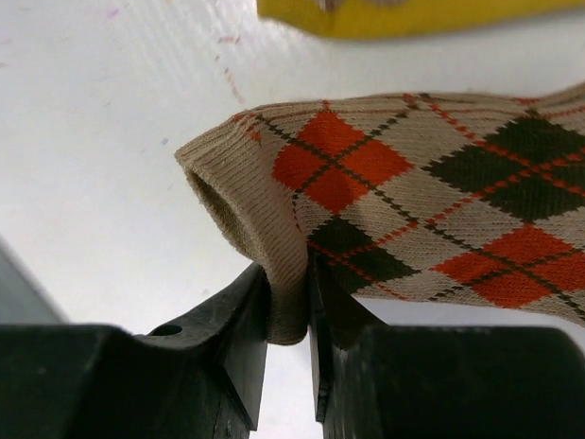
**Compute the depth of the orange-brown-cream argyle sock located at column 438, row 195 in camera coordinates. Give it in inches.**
The orange-brown-cream argyle sock located at column 438, row 195 sits about 4.8 in away.

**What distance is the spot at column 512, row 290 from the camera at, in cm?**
Around 13.1 cm.

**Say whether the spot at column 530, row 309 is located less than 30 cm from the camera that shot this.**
yes

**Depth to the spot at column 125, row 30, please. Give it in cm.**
About 14.6 cm.

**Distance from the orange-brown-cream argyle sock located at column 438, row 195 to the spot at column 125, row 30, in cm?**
About 13.4 cm, straight-line.

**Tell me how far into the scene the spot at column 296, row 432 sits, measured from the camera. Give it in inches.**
Depth: 9.2 in.

